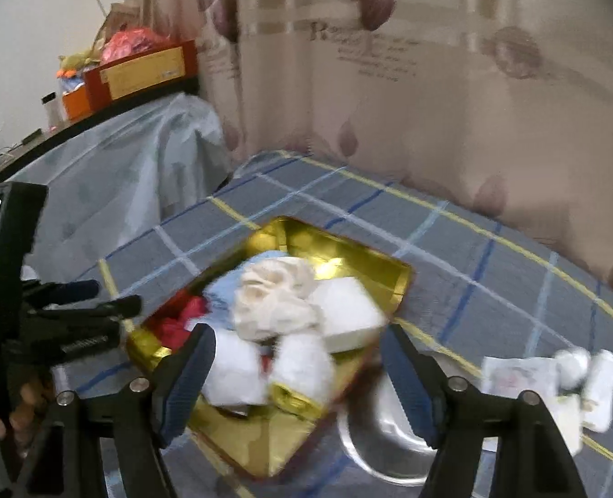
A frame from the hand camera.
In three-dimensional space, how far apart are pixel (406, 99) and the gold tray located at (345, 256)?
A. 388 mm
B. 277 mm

B

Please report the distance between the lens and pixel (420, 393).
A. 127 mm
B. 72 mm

B

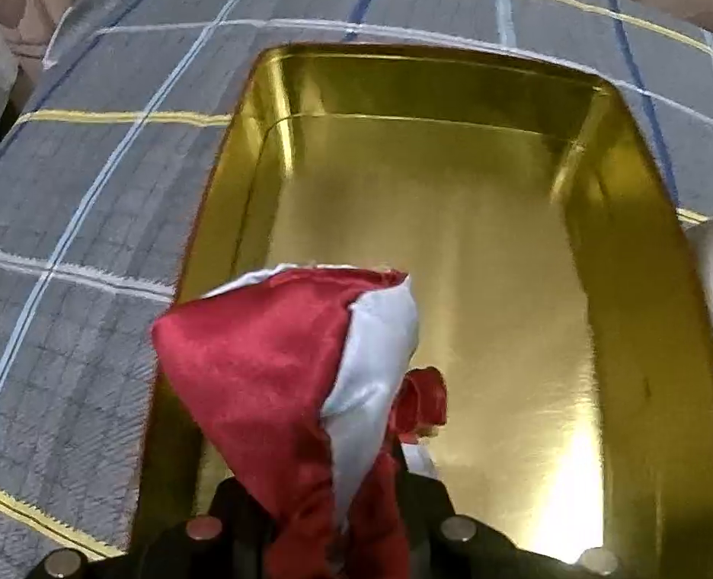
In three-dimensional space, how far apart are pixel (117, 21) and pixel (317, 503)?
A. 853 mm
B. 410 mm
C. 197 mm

B

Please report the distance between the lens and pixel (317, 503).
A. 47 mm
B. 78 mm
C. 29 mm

B

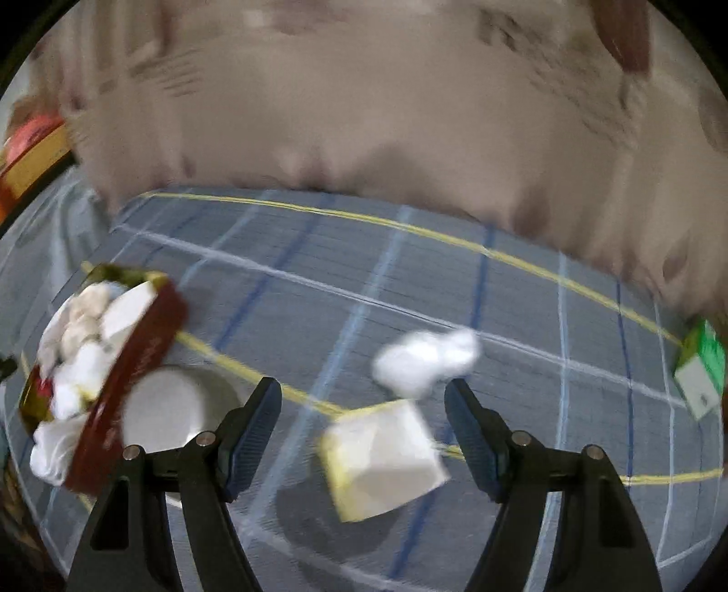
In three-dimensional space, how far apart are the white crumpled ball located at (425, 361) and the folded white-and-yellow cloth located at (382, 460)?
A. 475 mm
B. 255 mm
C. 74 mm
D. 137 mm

C

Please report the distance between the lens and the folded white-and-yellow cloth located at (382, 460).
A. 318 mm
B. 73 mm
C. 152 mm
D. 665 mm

C

